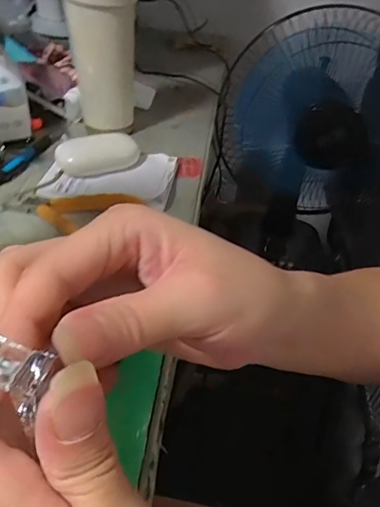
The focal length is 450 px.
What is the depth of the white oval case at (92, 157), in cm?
53.4
